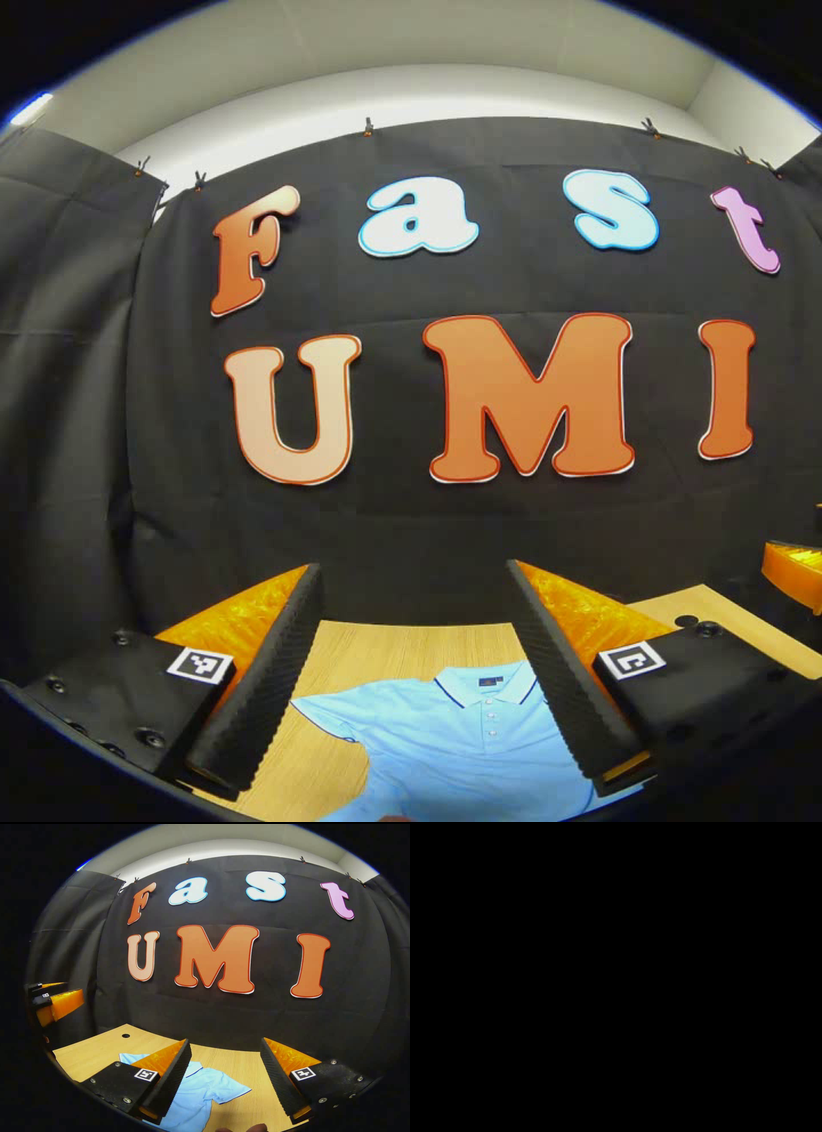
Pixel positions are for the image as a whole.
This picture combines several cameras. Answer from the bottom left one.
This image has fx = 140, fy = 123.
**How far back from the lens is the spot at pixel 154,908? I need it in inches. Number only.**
25.2

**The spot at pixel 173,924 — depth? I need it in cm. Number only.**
60.8

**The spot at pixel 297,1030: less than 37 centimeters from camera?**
no

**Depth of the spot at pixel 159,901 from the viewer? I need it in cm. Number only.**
63.3

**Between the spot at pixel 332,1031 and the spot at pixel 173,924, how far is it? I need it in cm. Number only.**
101.2

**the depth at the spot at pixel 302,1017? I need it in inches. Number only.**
18.4

